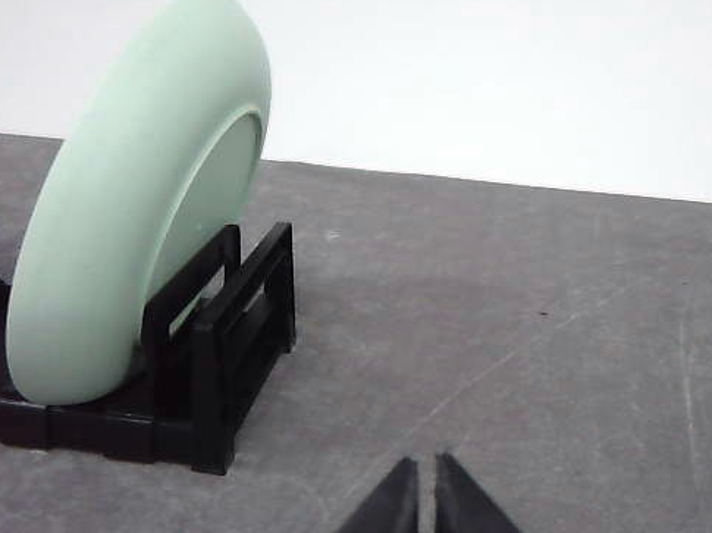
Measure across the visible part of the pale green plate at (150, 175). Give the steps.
Physical size ≈ 17.0 cm
Edge pixels: (19, 391), (250, 21)
Size in the image = √((250 − 19)² + (391 − 21)²) = 436 px
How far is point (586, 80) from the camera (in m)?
0.66
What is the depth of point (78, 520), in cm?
27.3
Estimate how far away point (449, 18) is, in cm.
64.1
